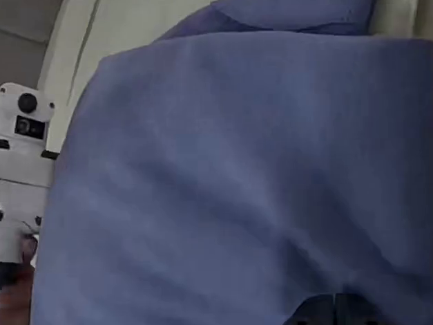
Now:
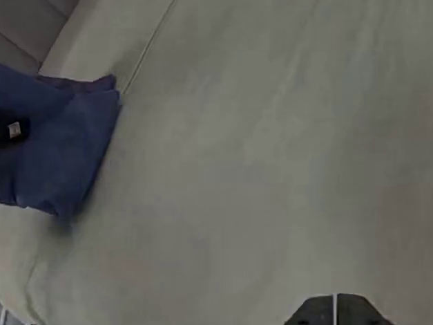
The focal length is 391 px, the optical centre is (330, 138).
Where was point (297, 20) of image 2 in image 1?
out of view
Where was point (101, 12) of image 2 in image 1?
out of view
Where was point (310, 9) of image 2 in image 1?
out of view
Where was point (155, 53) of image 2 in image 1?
out of view
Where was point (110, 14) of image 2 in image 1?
out of view
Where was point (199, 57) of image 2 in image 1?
out of view
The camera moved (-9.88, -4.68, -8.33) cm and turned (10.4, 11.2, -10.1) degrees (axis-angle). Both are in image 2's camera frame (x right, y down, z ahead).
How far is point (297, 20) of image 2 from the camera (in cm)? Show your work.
In image 1: out of view, so can't triangulate
Depth by eye ≈ 36.5 cm
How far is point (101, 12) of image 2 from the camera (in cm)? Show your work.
In image 1: out of view, so can't triangulate
Depth by eye ≈ 68.6 cm
